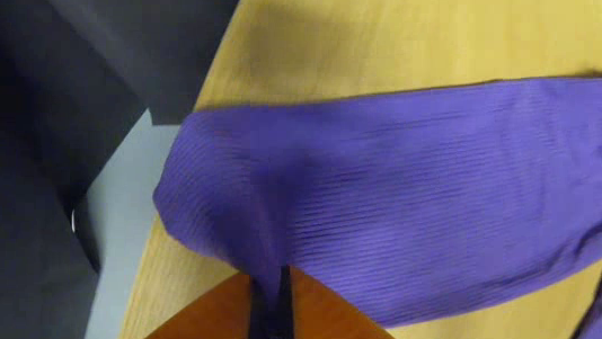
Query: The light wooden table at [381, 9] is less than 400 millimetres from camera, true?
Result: yes
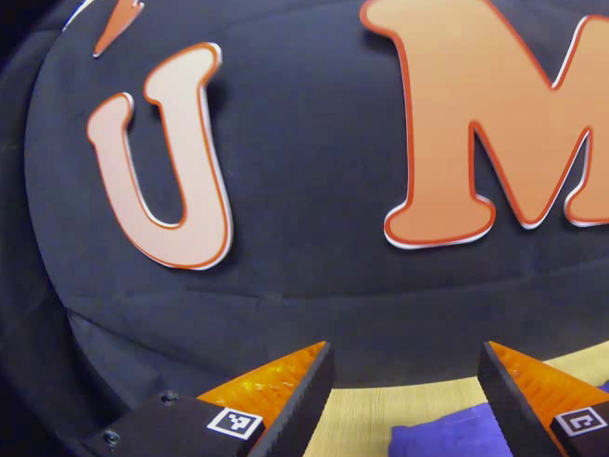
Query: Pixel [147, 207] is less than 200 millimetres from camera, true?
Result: no
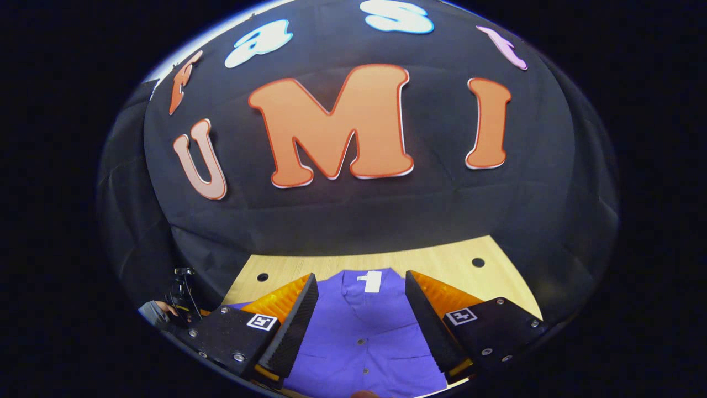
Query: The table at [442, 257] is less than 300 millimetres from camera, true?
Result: no
